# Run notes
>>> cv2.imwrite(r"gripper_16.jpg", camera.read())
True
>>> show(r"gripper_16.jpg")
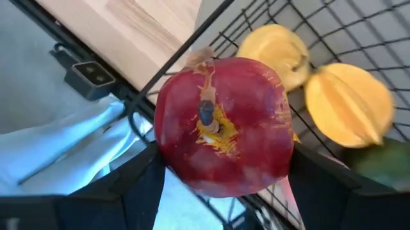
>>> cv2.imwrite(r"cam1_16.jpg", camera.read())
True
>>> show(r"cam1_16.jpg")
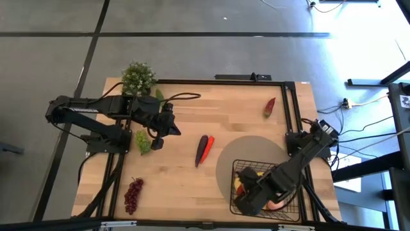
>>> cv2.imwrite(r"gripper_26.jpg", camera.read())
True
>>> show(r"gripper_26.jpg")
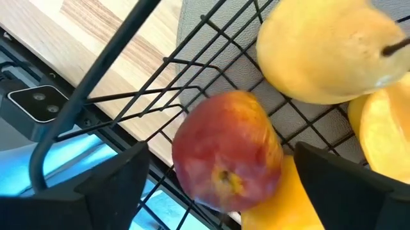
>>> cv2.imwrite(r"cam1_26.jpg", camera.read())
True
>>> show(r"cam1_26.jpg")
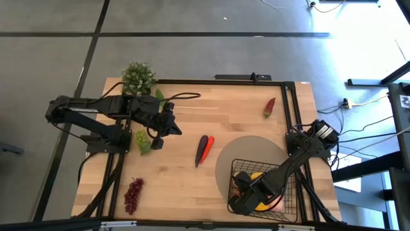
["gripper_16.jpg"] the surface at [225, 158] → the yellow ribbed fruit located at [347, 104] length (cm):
18.7
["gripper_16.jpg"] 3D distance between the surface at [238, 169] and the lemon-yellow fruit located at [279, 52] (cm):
15.7
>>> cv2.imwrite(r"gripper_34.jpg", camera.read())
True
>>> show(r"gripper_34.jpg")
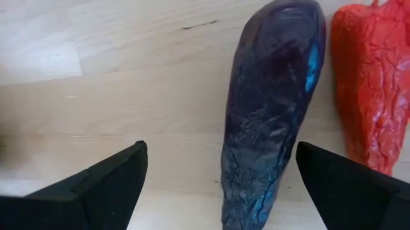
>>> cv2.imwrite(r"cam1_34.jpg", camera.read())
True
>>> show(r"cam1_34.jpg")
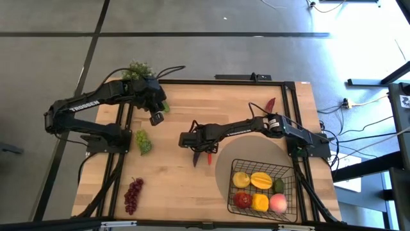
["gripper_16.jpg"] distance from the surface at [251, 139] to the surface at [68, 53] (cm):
31.6
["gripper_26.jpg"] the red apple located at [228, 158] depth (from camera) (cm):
10.7
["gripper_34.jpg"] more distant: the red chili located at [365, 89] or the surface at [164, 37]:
surface at [164, 37]
